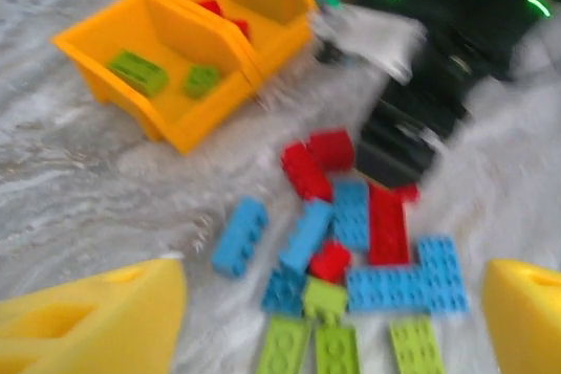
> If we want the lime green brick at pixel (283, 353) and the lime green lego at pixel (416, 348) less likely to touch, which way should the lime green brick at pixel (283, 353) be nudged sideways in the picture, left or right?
left
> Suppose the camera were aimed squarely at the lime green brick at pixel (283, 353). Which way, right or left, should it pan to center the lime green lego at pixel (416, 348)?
right
